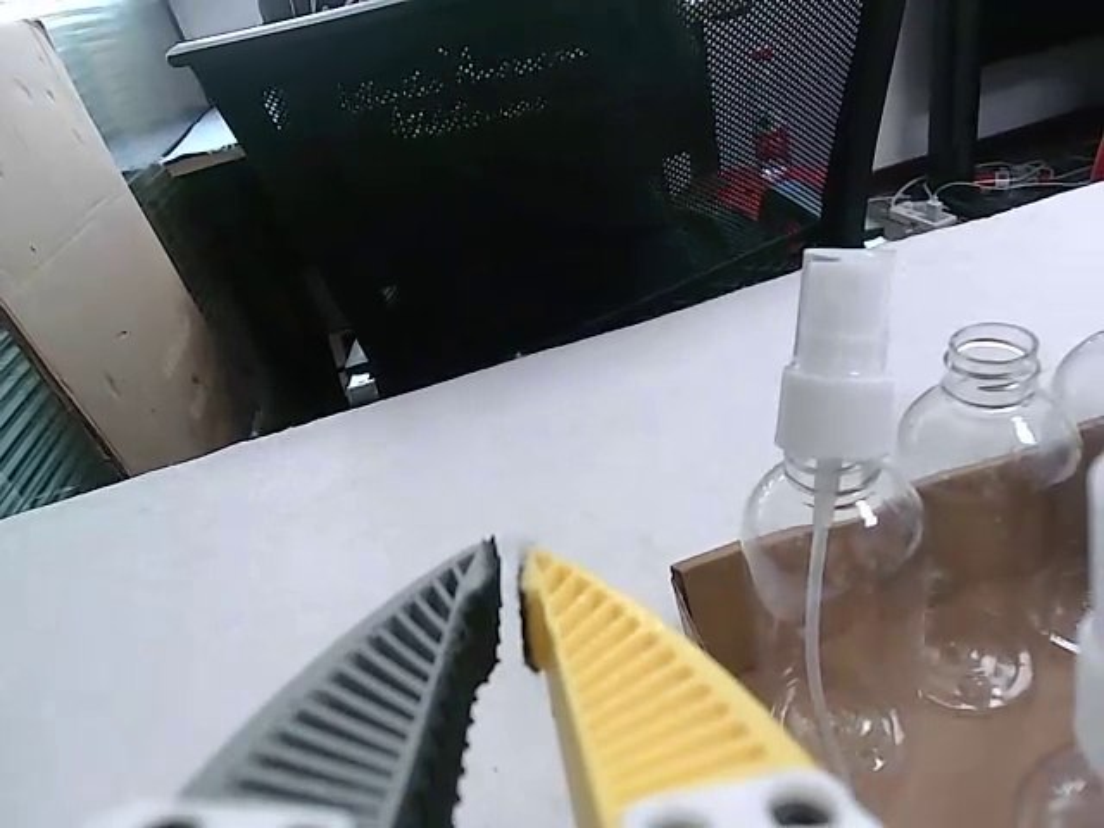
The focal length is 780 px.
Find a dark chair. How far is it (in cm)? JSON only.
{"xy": [518, 188], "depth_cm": 60.4}
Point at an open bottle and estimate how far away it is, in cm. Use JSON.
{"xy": [989, 520], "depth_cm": 20.4}
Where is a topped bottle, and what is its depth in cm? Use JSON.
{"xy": [832, 520], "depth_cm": 17.5}
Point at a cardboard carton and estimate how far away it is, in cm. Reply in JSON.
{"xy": [68, 276], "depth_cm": 107.6}
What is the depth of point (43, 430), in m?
0.977
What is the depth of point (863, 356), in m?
0.162
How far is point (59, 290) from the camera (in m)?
1.046
